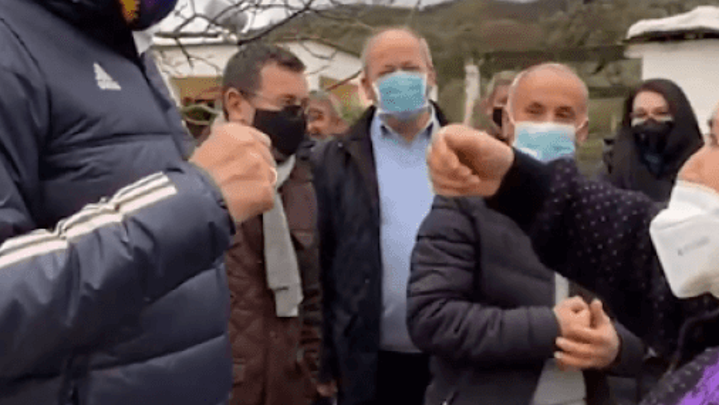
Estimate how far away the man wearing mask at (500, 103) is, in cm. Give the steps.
Edges: (507, 73), (499, 139)
Real size ≈ 33.6 cm
Size in the image = √((507 - 499)² + (139 - 73)²) = 66 px
Focal length ≈ 910 px
Distance = focal length × real size / size in the image = 910 × 33.6 / 66 = 463.3 cm
